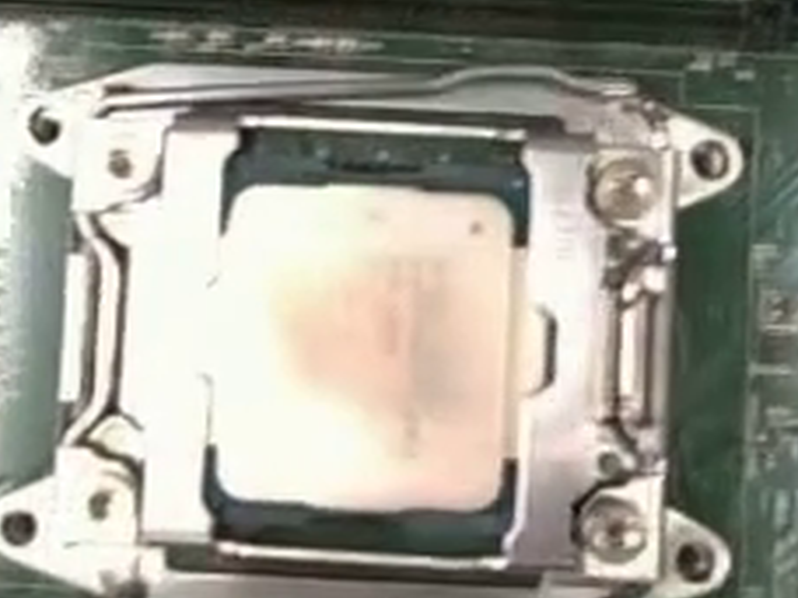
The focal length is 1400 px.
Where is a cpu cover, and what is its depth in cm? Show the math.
Position in the image: (603, 302)
Opposite edges: (64, 332), (669, 353)
Size in the image = sqrt((669 - 64)^2 + (353 - 332)^2) = 605 px
Actual size: about 8.3 cm
Depth = focal length * actual size / size in the image = 1400 * 8.3 / 605 = 19.2 cm
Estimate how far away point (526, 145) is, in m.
0.19
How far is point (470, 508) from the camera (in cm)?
18.6
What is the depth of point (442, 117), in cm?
19.5
